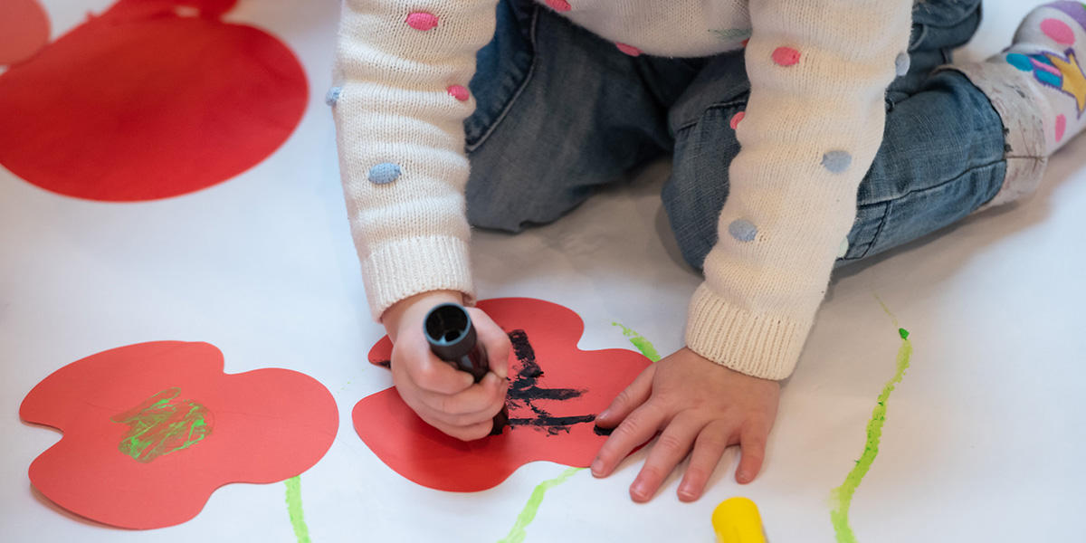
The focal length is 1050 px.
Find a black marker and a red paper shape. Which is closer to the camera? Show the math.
Black marker: pixel (460, 347), depth ~ 53.3 cm
Red paper shape: pixel (172, 430), depth ~ 62.2 cm
Comparison: 53.3 < 62.2
Closer to the camera: black marker
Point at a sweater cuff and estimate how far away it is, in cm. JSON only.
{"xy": [744, 337], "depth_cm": 60.7}
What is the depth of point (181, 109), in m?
0.849
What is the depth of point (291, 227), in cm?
75.5
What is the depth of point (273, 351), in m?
0.666
